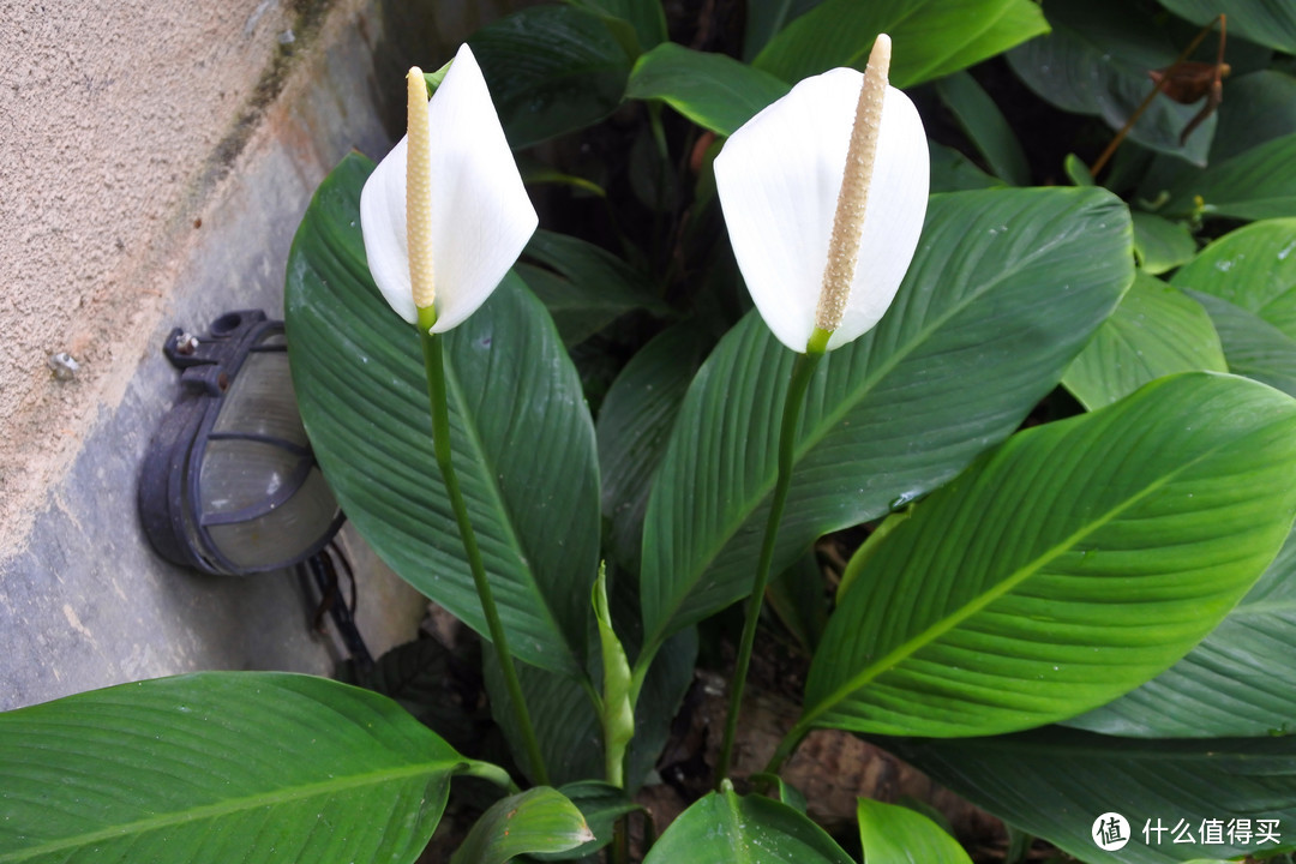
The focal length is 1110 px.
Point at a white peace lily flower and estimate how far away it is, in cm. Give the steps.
Position in the image: (827, 205)
Edge pixels: (798, 349), (879, 36)
Span in the image = √((879 - 798)² + (349 - 36)²) = 323 px
Real span ≈ 14.5 cm
Distance = focal length · real span / span in the image = 1110 · 14.5 / 323 = 49.8 cm
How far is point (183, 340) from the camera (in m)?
0.767
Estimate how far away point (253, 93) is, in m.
0.864
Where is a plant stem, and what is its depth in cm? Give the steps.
Position in the image: (473, 551)
Edge pixels: (423, 310), (539, 784)
Span in the image = √((539 - 423)² + (784 - 310)²) = 488 px
Real span ≈ 25.2 cm
Distance = focal length · real span / span in the image = 1110 · 25.2 / 488 = 57.3 cm
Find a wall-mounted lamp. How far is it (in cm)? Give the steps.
Position in the image: (235, 456)
Edge pixels: (227, 313), (240, 573)
Span in the image = √((240 - 227)² + (573 - 313)²) = 260 px
Real span ≈ 18.0 cm
Distance = focal length · real span / span in the image = 1110 · 18.0 / 260 = 76.8 cm
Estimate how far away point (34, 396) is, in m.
0.669
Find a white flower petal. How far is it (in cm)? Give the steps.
Position in the image: (472, 196)
Edge pixels: (467, 46), (474, 310)
Span in the image = √((474 - 467)² + (310 - 46)²) = 264 px
Real span ≈ 11.5 cm
Distance = focal length · real span / span in the image = 1110 · 11.5 / 264 = 48.4 cm
